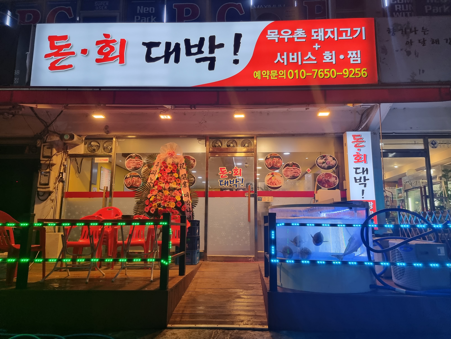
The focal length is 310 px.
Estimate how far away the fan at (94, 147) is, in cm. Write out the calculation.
Opposite edges: (86, 146), (100, 146)
Actual size ≈ 29.3 cm
Size in the image = 100 - 86 = 14 px
Depth = focal length · actual size / size in the image = 310 · 29.3 / 14 = 648.8 cm
